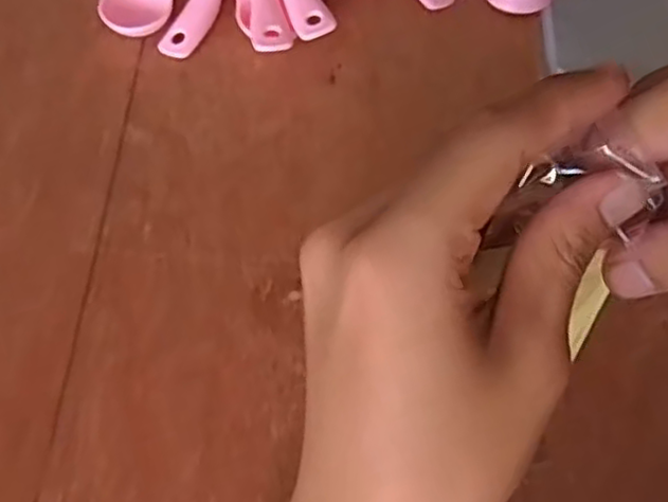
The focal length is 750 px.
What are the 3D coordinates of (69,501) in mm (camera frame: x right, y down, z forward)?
(-96, 91, 279)

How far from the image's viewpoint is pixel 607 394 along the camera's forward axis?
0.973ft

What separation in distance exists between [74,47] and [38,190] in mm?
91

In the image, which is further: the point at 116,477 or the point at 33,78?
the point at 33,78

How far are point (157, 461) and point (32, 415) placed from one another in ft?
0.180

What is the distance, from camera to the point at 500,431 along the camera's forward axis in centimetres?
17.8

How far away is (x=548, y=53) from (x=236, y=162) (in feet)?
0.559

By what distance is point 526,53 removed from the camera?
15.17 inches

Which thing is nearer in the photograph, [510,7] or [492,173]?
[492,173]

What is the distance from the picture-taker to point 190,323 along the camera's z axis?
0.311 metres

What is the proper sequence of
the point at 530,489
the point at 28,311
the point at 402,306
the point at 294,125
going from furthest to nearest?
the point at 294,125, the point at 28,311, the point at 530,489, the point at 402,306

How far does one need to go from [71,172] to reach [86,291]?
0.064 metres

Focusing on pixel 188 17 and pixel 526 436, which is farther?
pixel 188 17

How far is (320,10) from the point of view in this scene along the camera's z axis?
36.7cm

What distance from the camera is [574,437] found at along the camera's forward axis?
28.8cm

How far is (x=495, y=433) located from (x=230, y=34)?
27.8 centimetres

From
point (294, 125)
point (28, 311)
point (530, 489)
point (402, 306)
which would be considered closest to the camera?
point (402, 306)

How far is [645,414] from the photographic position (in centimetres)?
29.4

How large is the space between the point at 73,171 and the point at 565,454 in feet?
0.808

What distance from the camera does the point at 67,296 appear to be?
1.050ft

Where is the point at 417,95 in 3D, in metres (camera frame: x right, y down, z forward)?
(0.042, -0.078, 0.376)

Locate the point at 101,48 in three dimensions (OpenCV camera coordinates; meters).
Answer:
(-0.121, -0.105, 0.390)

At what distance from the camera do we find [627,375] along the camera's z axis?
0.985 feet
